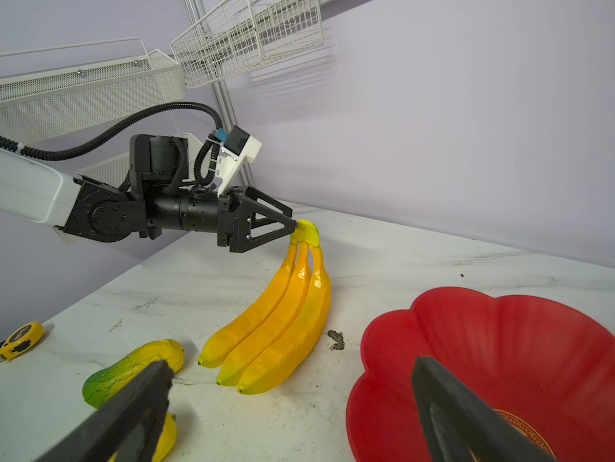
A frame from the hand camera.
TCP lateral offset to the red fruit bowl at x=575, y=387: right: 26cm
vertical aim offset for the red fruit bowl, gripper frame: down: 14cm
